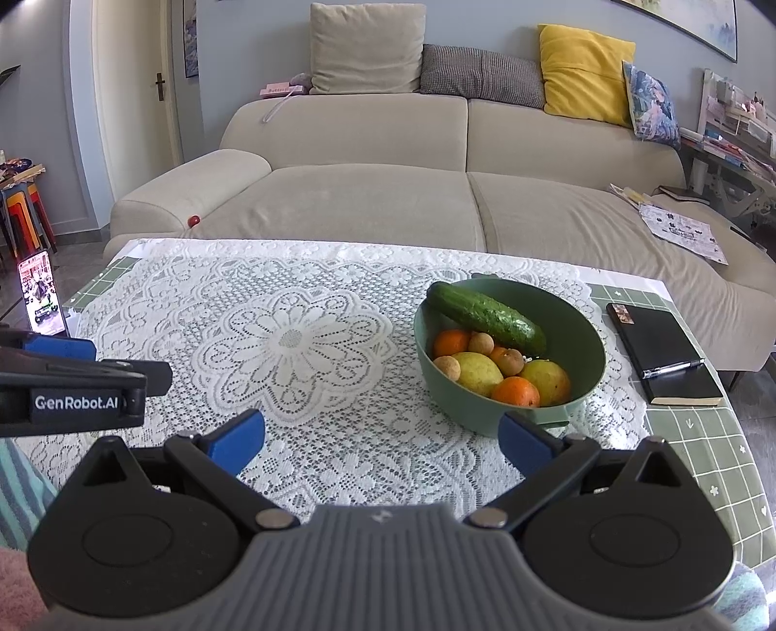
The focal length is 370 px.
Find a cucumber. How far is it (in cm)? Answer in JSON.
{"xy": [473, 309], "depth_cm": 36.6}
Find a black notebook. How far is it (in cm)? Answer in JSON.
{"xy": [655, 342], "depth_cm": 43.0}
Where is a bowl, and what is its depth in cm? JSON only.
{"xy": [575, 347], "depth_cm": 36.9}
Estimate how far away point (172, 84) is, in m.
2.139
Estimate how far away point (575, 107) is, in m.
1.070
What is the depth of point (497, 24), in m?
1.046
